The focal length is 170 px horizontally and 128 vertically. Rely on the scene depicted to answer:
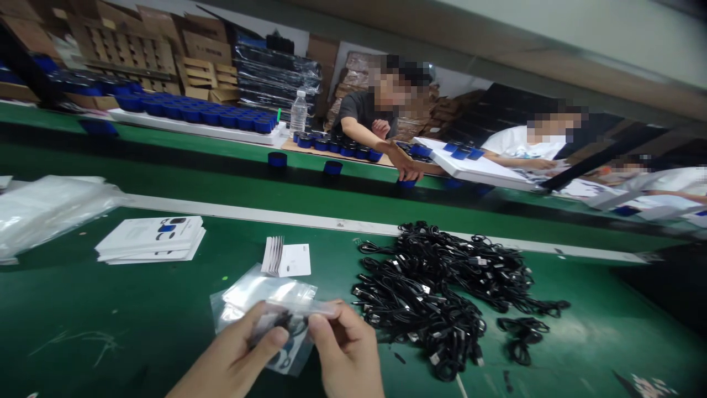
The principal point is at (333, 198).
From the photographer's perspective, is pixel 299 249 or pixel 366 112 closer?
pixel 299 249

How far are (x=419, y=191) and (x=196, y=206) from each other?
73.8cm

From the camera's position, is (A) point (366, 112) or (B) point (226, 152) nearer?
(B) point (226, 152)

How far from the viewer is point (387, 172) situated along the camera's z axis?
2.366ft

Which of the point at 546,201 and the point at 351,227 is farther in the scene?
the point at 546,201

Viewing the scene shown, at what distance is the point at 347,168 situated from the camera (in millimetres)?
674

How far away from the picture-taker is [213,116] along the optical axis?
0.616 meters

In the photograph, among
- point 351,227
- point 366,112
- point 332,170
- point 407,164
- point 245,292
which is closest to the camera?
point 245,292

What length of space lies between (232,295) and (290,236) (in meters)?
0.146

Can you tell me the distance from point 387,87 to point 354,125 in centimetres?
30.9

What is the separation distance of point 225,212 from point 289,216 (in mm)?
134

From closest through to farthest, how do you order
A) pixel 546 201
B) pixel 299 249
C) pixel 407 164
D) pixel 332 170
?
pixel 299 249 < pixel 407 164 < pixel 332 170 < pixel 546 201

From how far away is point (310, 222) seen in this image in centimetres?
39.3

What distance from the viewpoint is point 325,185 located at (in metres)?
0.630

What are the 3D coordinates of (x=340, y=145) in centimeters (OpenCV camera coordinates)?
(2.9, -30.1, 73.4)

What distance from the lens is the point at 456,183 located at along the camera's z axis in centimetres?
71.9

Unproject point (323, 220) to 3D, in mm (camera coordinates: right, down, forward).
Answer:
(-23, 68, 406)

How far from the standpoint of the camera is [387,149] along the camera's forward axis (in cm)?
55.2

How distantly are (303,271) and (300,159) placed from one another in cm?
57.4

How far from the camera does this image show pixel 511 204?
0.825 meters

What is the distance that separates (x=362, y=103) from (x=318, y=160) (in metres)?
0.411

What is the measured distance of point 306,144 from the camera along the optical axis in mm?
721

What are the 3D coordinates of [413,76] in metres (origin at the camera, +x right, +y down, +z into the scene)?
(0.304, -0.619, 0.660)
